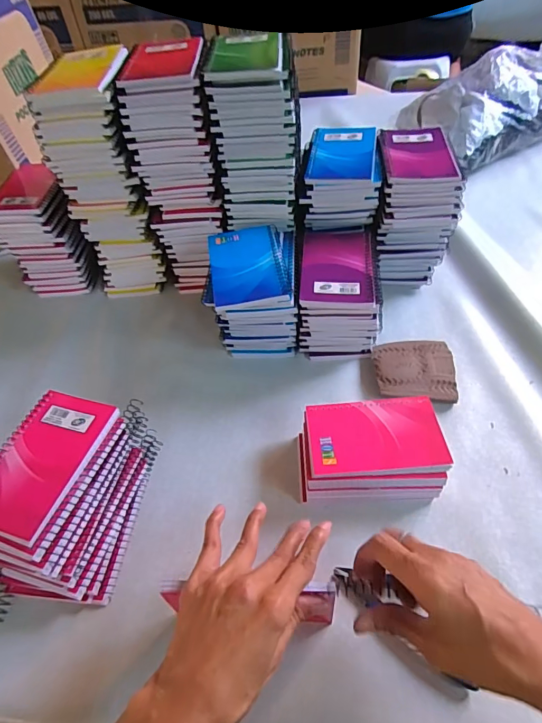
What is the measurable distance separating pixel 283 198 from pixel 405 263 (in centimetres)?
20.8

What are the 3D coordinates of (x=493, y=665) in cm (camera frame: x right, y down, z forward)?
(12.5, 17.1, 23.7)

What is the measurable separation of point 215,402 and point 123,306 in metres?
0.250

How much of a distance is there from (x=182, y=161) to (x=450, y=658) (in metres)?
0.525

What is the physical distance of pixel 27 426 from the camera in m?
0.402

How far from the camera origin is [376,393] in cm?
50.6

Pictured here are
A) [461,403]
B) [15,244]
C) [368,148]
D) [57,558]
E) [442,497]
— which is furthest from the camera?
[15,244]

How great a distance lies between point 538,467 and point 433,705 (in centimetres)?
24.3

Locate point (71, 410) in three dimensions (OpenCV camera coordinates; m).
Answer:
(-0.194, 0.047, 0.409)

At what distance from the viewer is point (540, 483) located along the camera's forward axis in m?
0.423

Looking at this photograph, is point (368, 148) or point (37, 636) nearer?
point (37, 636)

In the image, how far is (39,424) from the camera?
1.314ft

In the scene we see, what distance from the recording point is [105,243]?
612 millimetres

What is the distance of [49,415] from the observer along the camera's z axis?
0.407 metres

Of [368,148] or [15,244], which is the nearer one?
[368,148]

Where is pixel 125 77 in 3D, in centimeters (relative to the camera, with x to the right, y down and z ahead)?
(-15.3, -29.9, 44.4)

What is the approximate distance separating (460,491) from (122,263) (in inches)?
21.33

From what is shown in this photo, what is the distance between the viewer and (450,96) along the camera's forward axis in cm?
80.6

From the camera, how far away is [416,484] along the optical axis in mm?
402

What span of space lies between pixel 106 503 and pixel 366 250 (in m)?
0.398

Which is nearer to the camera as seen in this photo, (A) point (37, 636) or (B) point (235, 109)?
(A) point (37, 636)

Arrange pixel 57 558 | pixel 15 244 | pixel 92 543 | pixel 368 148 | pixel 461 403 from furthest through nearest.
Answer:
pixel 15 244, pixel 368 148, pixel 461 403, pixel 92 543, pixel 57 558

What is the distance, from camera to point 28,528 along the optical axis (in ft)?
1.103
